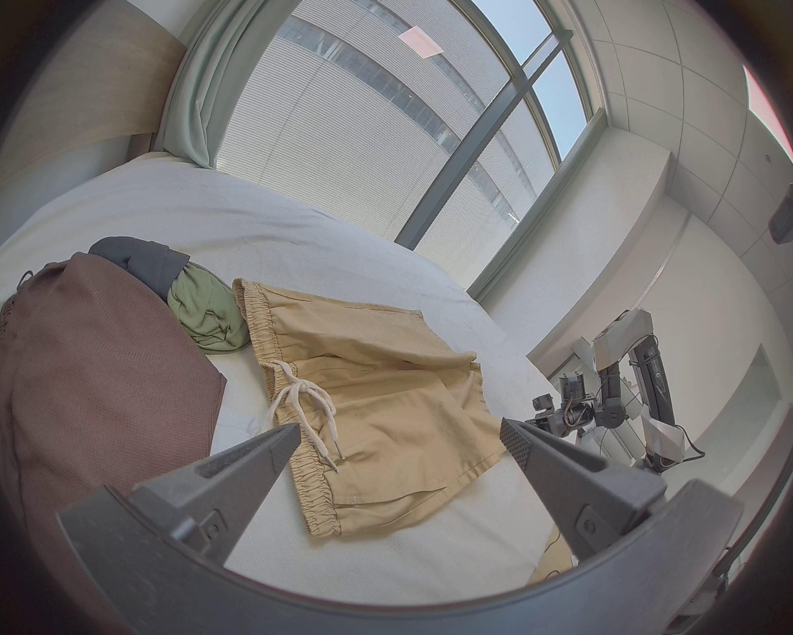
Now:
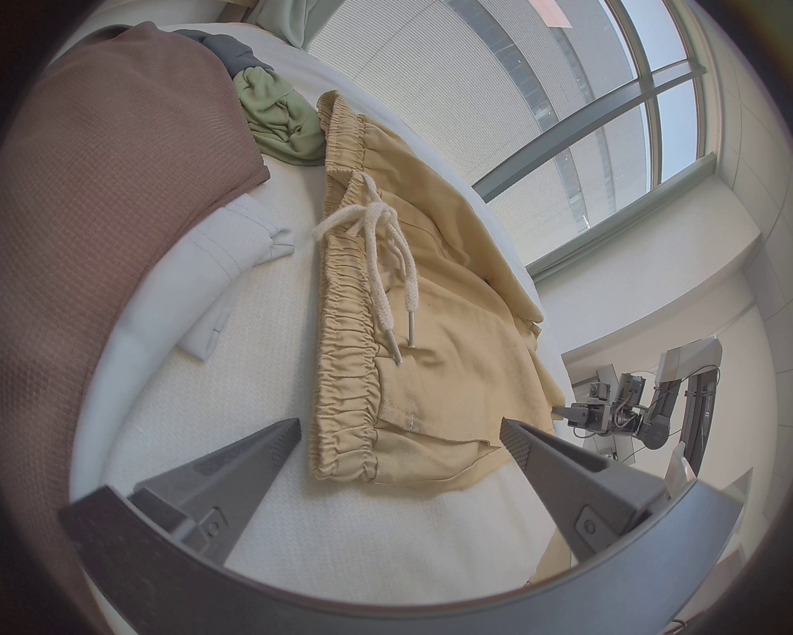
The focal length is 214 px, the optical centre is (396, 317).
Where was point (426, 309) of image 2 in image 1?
[355, 419]
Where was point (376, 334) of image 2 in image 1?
[321, 460]
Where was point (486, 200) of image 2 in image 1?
[414, 243]
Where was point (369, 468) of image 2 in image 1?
[336, 528]
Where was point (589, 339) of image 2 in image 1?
[552, 324]
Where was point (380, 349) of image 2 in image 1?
[325, 467]
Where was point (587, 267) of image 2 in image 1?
[525, 263]
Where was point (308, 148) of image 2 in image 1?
[240, 340]
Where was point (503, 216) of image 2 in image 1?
[434, 250]
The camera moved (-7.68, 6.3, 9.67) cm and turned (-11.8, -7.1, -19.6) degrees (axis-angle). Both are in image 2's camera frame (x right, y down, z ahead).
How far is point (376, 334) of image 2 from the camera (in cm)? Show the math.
Same point in image 1: (321, 460)
Lens distortion: too large to triangulate
Depth by eye: about 12.0 cm
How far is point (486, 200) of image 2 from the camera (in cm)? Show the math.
Same point in image 1: (414, 243)
Lens distortion: too large to triangulate
Depth by eye: about 124.9 cm
